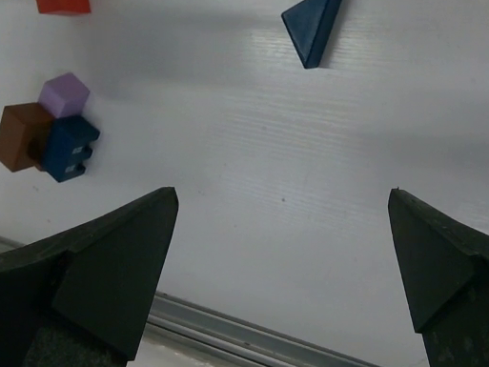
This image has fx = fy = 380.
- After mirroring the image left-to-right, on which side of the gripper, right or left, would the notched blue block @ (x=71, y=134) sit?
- Right
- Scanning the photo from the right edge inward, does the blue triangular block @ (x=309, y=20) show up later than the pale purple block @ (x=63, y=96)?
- No
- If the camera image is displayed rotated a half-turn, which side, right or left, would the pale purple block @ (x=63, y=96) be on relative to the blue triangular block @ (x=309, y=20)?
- Right
